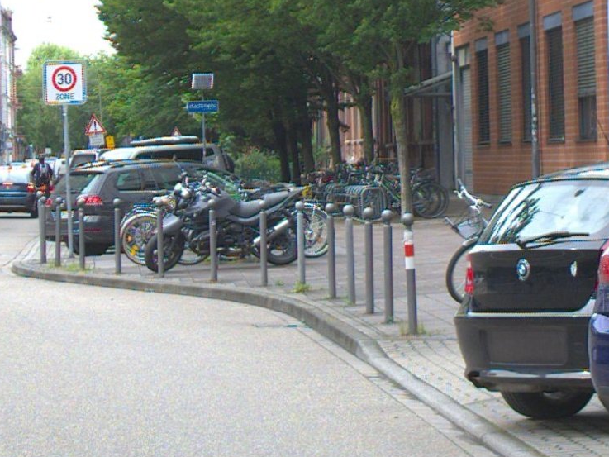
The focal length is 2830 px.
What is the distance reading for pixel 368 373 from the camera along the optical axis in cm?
1985

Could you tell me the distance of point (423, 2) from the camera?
50756 millimetres

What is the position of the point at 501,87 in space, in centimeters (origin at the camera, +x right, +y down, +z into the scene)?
(472, -337, 6820)

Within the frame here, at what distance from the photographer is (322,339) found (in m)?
24.0

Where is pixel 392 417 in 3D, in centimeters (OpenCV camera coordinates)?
(51, 109, 1648)

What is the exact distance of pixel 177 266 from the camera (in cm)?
3535

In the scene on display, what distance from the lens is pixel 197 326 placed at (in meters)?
25.9

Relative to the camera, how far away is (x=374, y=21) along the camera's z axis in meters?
52.1

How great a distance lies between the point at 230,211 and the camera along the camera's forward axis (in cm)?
3541

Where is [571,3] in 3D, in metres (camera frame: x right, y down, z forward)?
(5.28, -4.42, 56.55)

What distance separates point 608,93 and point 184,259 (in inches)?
812

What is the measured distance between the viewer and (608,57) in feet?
173

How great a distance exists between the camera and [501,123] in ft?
224
